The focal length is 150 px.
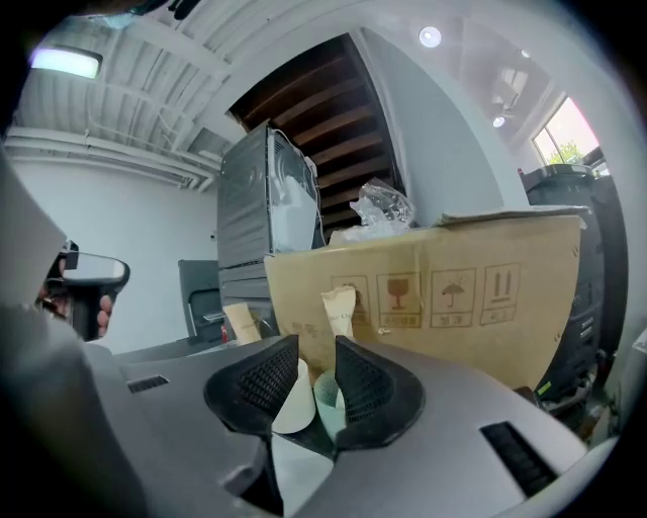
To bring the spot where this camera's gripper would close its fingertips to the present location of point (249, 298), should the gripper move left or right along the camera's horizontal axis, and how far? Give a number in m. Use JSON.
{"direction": "left", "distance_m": 0.356}

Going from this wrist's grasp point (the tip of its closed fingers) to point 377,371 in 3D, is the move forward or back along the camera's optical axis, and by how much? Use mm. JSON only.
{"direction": "back", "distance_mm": 45}

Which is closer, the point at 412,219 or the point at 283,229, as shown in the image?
the point at 412,219

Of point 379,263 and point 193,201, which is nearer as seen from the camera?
point 379,263

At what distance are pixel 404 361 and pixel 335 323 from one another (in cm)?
11.9

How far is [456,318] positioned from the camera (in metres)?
0.131

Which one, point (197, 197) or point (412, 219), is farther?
point (197, 197)

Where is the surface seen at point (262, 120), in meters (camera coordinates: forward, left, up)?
(1.207, 0.622, 1.429)

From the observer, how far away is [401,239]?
0.506 feet

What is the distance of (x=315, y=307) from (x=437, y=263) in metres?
0.169

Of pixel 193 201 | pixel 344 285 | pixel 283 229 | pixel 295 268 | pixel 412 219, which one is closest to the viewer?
pixel 344 285

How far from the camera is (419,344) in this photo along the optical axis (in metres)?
0.155

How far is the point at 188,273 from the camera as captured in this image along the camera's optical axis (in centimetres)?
151.1

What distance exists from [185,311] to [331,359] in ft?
6.716

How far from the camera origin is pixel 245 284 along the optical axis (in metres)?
0.716

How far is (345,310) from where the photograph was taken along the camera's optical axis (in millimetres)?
183

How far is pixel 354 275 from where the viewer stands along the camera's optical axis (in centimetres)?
18.5

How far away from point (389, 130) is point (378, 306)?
186.0 cm

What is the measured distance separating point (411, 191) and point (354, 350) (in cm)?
189.6

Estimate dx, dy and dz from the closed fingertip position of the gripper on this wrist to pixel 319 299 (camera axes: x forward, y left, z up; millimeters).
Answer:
(110, -4, -7)

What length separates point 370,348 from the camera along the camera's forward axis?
84 millimetres

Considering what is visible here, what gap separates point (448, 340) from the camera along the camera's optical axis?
0.451 feet

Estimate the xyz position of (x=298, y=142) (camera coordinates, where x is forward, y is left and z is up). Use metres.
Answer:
(1.361, 0.245, 1.214)

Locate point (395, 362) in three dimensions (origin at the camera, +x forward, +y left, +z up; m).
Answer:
(0.064, -0.037, -0.053)

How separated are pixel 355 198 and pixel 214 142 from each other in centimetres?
192.4

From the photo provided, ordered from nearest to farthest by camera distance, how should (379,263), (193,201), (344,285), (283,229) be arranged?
1. (379,263)
2. (344,285)
3. (283,229)
4. (193,201)

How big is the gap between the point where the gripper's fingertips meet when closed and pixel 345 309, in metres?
0.086
